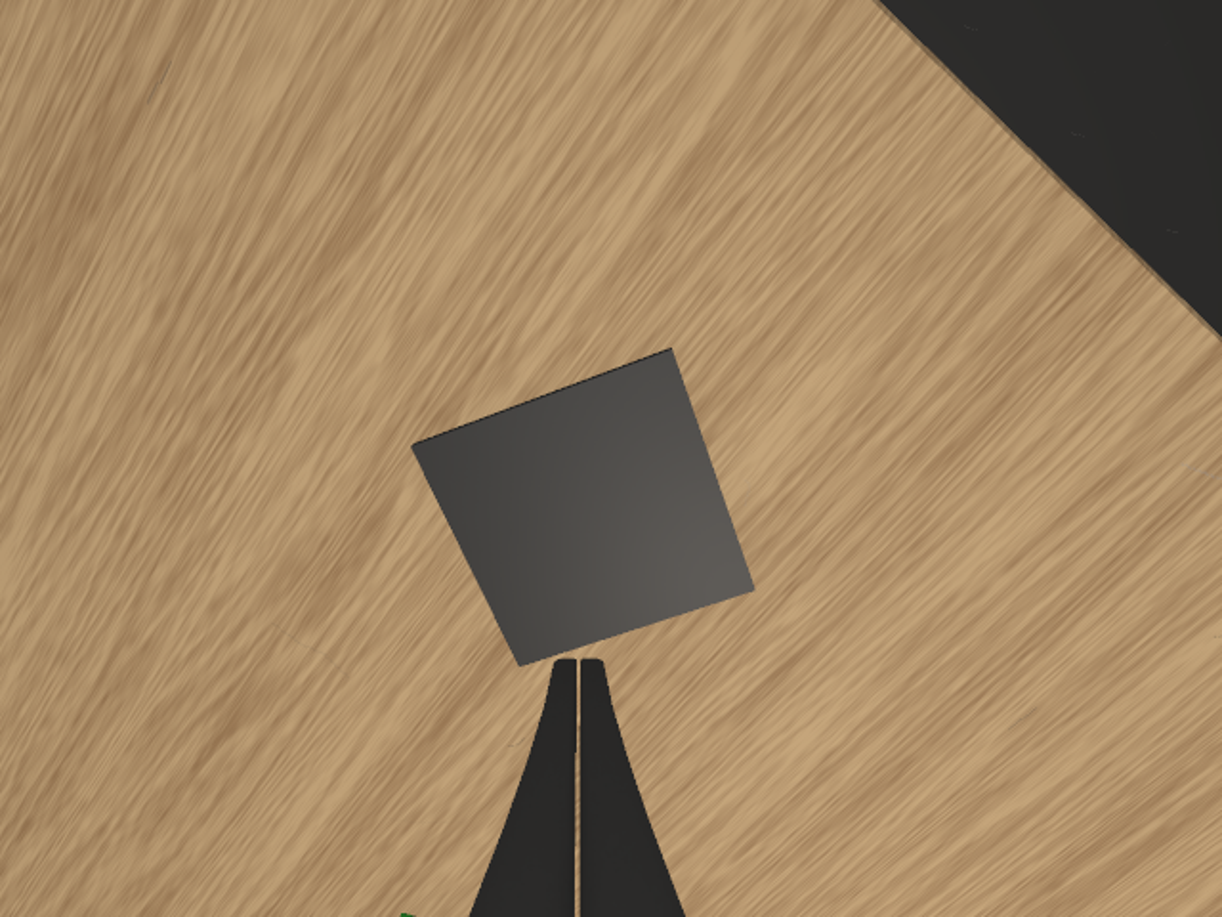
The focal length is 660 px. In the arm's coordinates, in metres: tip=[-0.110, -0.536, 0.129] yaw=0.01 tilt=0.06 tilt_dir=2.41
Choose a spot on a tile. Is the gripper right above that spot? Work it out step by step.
Tile: pixel (589, 509)
Spot straight below the gripper: (588, 536)
Error right in the image ≈ 0.000 m
Error up in the image ≈ 0.010 m
Image right, in the arm's axes = (cos(yaw), sin(yaw)) = (cos(0.01), sin(0.01)) = (1.000, 0.010)
Image up, in the arm's axes = (-sin(yaw), cos(yaw)) = (-0.010, 1.000)
Move = error right · image right + error up · image up = 0.000 · (1.000, 0.010) + 0.010 · (-0.010, 1.000) = (0.000, 0.010) m
New position = tip + move = (-0.110, -0.536) + (0.000, 0.010) = (-0.110, -0.526) m
Length of the move = √(0.000² + 0.010²) = 0.010 m
Lined up (within 0.02 m)? 0.010 < 0.02, so yes
